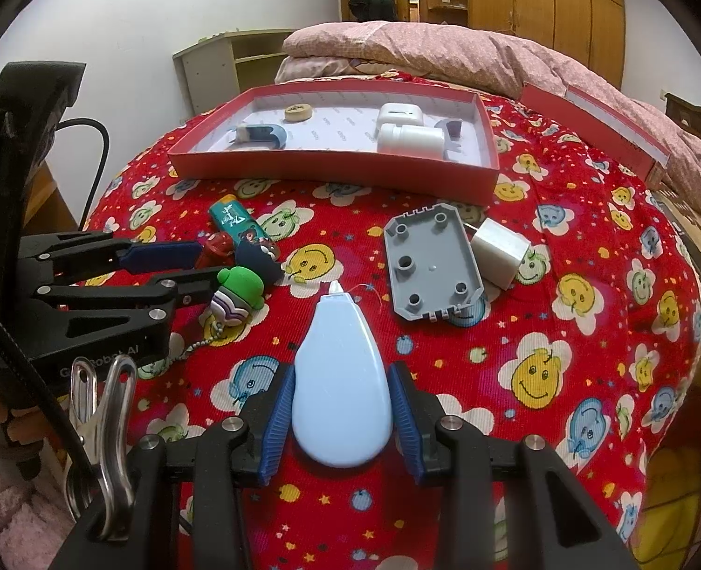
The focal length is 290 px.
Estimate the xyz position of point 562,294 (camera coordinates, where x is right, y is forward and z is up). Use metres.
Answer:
(0.117, 0.127, -0.004)

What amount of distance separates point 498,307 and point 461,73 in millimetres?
770

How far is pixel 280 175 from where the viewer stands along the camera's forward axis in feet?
0.679

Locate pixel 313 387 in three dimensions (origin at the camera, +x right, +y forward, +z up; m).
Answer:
(-0.015, 0.109, -0.041)

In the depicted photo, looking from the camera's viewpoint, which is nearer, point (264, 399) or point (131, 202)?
point (264, 399)

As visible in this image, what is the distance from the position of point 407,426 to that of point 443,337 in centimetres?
6.0

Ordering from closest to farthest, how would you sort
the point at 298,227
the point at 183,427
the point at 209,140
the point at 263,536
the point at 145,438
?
the point at 145,438 < the point at 263,536 < the point at 183,427 < the point at 298,227 < the point at 209,140

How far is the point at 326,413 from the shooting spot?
10.3cm

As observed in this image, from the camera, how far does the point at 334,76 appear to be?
715 mm

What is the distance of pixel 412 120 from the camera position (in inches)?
8.60

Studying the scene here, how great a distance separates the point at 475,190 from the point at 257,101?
306mm

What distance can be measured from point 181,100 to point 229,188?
1573 millimetres

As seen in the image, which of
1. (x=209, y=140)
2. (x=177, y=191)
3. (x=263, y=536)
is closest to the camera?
(x=263, y=536)

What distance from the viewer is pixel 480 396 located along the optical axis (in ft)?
0.362

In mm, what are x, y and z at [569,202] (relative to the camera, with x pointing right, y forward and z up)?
(166, 164, 64)

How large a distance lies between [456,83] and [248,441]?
883 millimetres

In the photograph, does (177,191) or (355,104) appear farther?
(355,104)

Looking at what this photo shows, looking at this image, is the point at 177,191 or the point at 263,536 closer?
the point at 263,536

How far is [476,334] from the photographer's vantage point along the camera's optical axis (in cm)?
13.0

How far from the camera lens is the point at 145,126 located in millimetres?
1015

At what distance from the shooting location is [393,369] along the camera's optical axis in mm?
110

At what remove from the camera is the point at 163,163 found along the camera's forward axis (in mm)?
272

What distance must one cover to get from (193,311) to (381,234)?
121 mm
